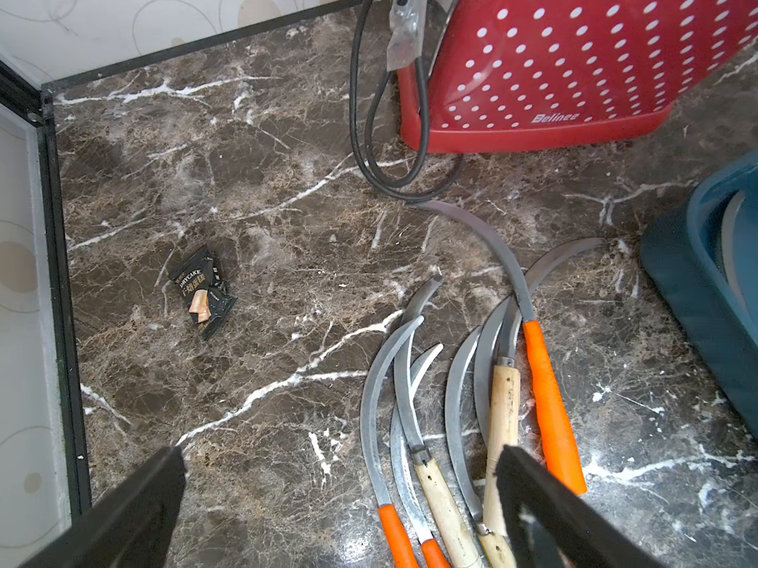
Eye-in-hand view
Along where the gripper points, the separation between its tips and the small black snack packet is 9 inches.
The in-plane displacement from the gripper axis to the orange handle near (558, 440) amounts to 8 inches to the right and 6 inches down.
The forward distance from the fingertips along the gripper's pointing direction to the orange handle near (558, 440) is 5 inches.
